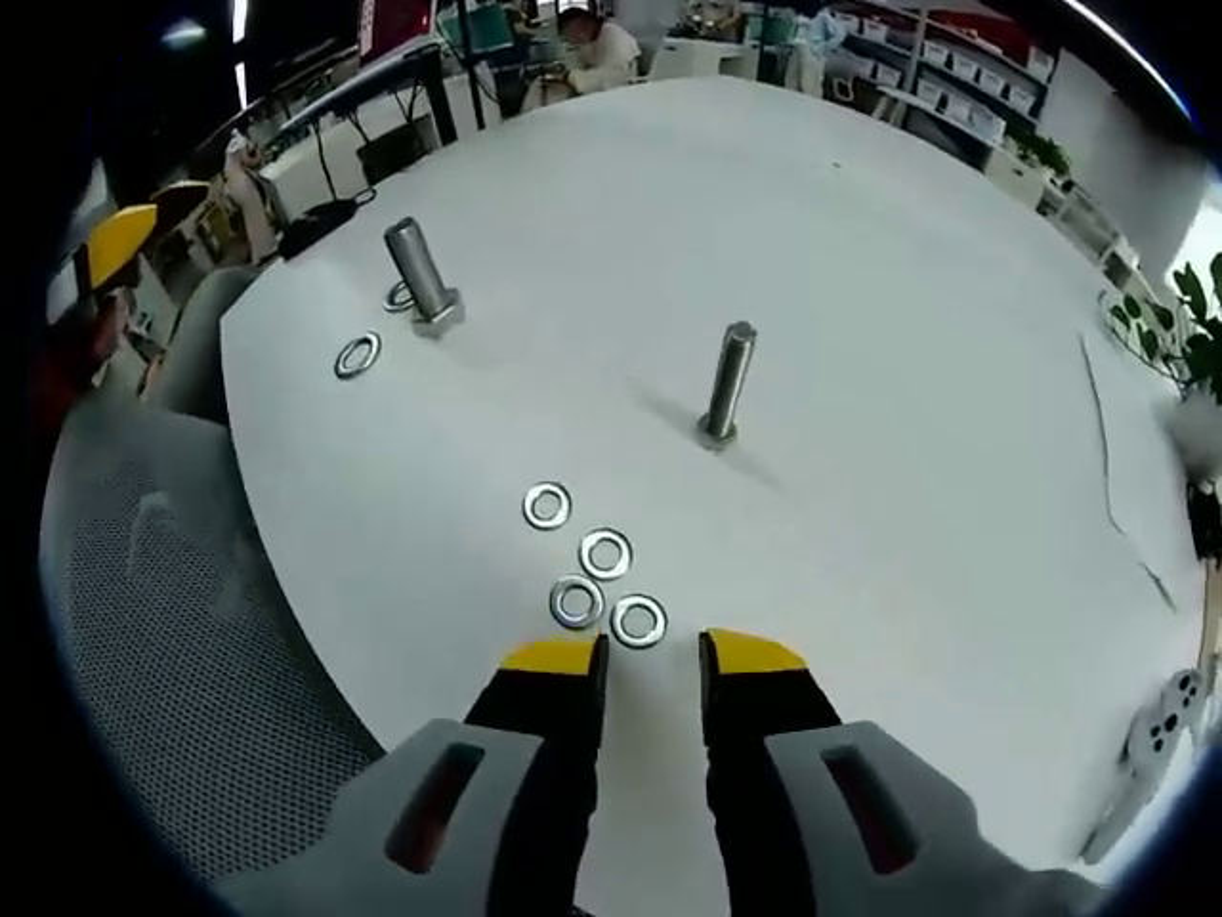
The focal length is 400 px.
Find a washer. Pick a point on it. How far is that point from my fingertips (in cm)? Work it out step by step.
Where the fingertips would meet: pixel (670, 620), depth ≈ 12.8 cm
Washer: pixel (631, 602), depth ≈ 13.4 cm
Forward = object depth − fingertip depth = 13.4 − 12.8 = 0.6 cm
Right of the fingertips ≈ -1.3 cm
Down from the fingertips ≈ -0.5 cm
Straight-line distance = √(forward² + right² + down²) = √(0.6² + (-1.3)² + (-0.5)²) = 1.5 cm
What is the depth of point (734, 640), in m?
0.095
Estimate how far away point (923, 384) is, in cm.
17.6
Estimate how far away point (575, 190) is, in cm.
27.8
